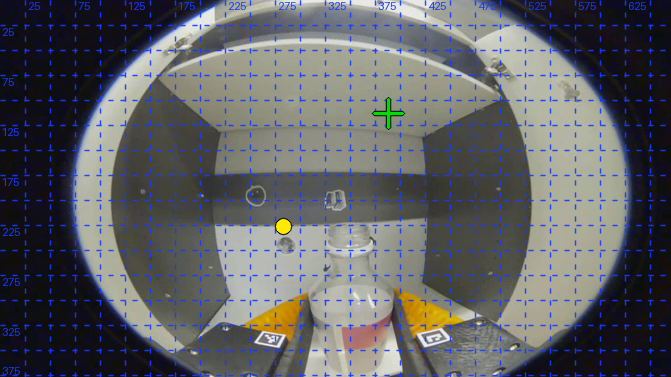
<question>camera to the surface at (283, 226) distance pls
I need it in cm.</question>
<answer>approx. 37.0 cm</answer>
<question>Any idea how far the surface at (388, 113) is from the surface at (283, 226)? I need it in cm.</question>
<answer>approx. 33.5 cm</answer>
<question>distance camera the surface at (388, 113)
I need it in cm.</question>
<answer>approx. 33.1 cm</answer>
